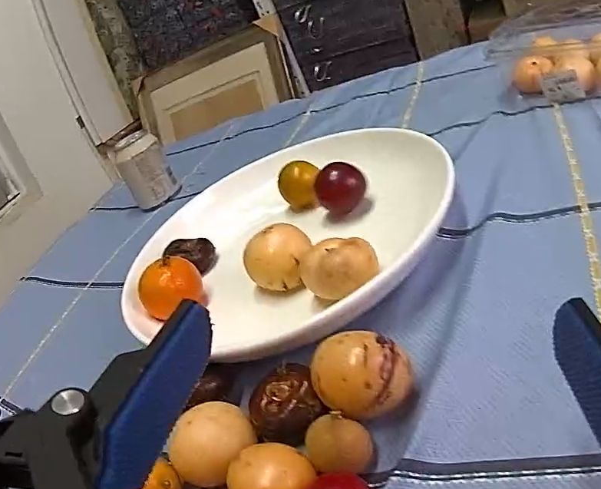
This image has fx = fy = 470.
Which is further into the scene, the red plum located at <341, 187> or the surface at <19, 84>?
the surface at <19, 84>

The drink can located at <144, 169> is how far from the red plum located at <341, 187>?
12.8 inches

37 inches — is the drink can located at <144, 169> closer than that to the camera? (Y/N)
Y

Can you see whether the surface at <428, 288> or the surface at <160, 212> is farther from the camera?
the surface at <160, 212>

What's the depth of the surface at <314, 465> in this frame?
7.5 inches

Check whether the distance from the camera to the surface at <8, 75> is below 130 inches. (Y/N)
Y

